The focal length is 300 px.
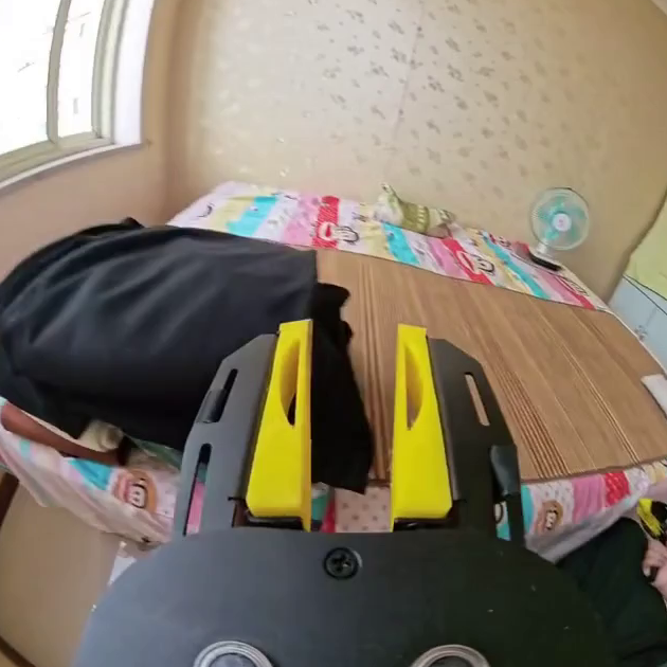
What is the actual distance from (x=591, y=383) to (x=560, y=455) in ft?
1.239

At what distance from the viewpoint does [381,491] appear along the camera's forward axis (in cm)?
41.1

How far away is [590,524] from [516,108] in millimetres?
2065

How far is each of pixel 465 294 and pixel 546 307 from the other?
432 mm

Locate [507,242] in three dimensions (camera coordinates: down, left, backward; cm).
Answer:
(-60.4, -115.2, -172.4)

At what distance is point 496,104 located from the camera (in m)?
1.290

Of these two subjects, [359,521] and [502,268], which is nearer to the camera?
[359,521]

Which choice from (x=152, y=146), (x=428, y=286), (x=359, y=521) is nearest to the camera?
(x=359, y=521)

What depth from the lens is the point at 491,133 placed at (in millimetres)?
1406

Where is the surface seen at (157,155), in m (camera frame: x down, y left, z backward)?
(-1.054, 1.077, -1.434)

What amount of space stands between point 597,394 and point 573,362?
0.141m

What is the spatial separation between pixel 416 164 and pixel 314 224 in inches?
32.32

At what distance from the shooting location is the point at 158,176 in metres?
1.510

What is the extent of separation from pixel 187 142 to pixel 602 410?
7.754ft

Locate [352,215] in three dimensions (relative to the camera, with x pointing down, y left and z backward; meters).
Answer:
(-0.617, -0.091, -1.495)

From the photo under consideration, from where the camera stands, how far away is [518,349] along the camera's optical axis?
789mm

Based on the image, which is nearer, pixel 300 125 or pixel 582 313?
pixel 582 313

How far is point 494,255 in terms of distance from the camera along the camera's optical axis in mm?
1471

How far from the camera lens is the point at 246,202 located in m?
1.375

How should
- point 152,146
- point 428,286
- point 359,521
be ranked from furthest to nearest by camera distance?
point 152,146 > point 428,286 > point 359,521

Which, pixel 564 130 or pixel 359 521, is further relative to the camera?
pixel 564 130

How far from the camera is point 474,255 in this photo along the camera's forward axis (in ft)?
4.533

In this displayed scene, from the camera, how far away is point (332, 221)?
4.501 ft
